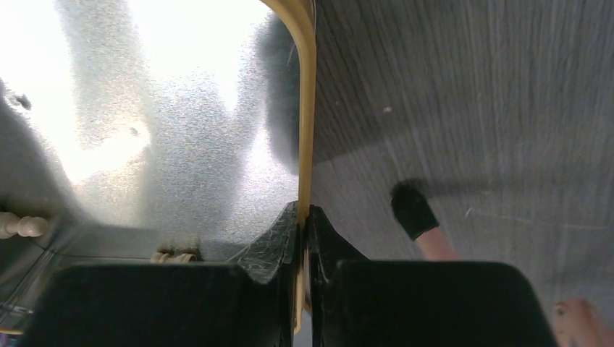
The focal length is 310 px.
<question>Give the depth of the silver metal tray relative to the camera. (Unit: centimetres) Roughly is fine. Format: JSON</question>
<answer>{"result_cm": 15}</answer>
